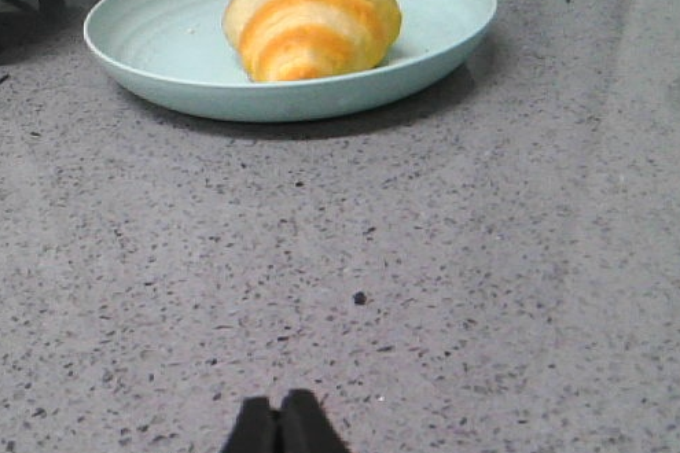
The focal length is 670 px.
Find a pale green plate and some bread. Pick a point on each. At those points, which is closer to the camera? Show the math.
Pale green plate: at (169, 58), depth ≈ 35.4 cm
Bread: at (312, 13), depth ≈ 28.9 cm
Compare the depths: 28.9 < 35.4
Closer: bread
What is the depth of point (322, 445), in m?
0.093
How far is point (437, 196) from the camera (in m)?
0.240
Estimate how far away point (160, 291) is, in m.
0.209
